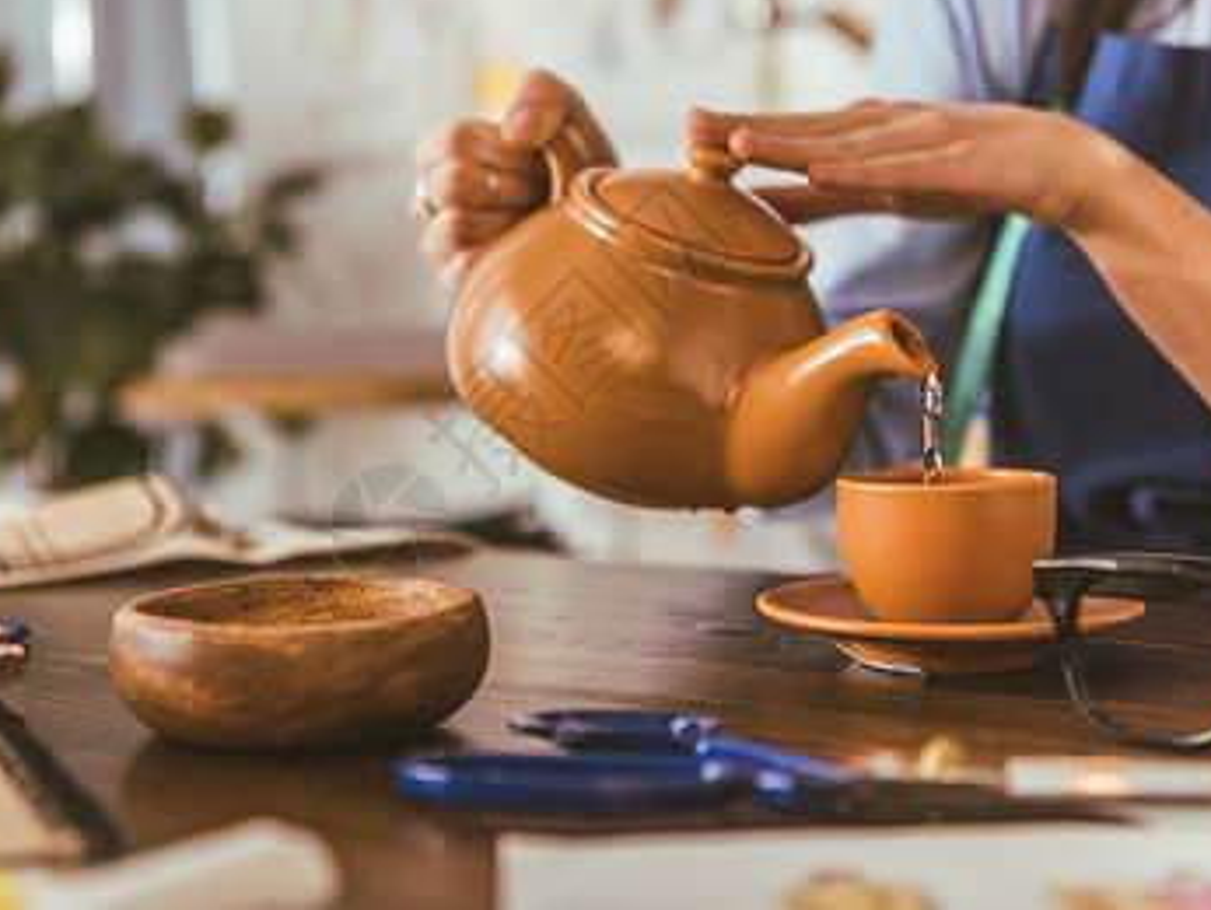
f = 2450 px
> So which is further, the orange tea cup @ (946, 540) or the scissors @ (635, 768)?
the orange tea cup
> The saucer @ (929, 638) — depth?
91.5 centimeters
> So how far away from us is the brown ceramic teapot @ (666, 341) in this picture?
99.1 centimeters
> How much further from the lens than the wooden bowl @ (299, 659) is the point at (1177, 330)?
34.9 centimeters
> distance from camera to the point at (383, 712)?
82.1 centimeters
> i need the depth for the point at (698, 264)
99.5 centimeters
